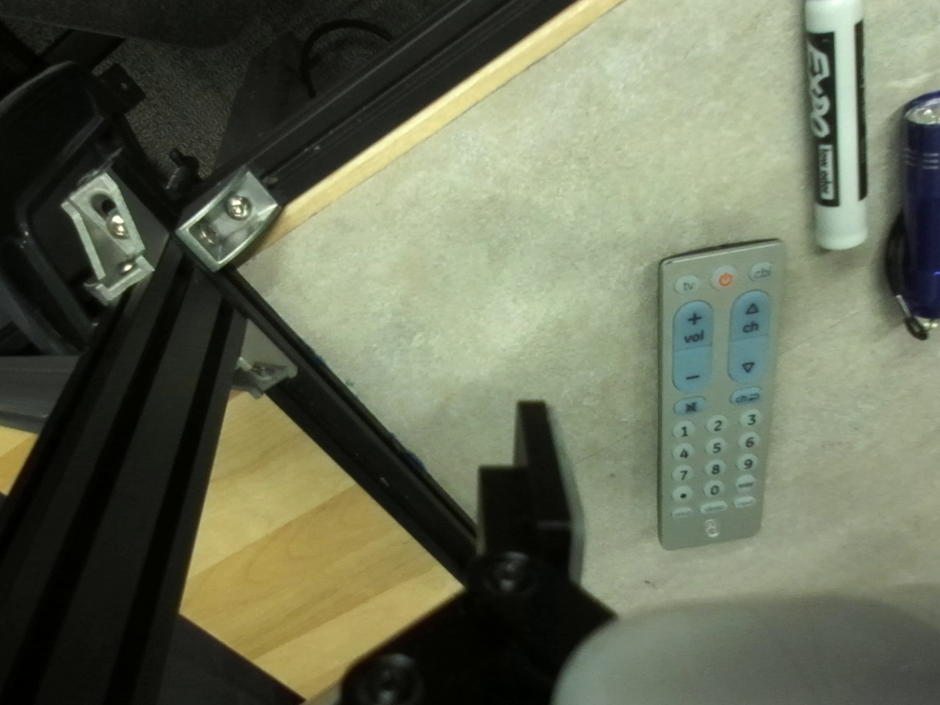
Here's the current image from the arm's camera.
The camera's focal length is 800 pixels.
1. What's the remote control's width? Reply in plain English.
That'd be about 4.8 centimetres.
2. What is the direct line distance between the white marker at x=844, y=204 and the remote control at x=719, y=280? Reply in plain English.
Best guess: 5.1 centimetres.
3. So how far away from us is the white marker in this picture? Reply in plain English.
About 29.5 centimetres.
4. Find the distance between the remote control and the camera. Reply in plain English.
It's about 30.8 centimetres away.
